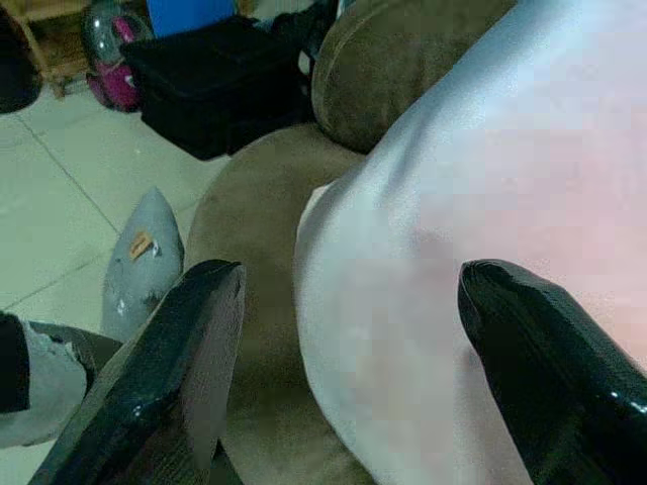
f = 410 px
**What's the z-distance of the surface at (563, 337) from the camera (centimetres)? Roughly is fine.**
About 7 cm.

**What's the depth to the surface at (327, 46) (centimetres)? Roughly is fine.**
About 71 cm.

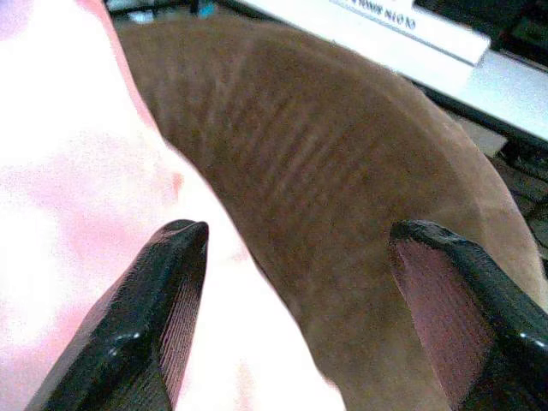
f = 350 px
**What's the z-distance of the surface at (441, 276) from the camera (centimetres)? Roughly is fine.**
About 8 cm.

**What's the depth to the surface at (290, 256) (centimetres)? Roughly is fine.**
About 59 cm.

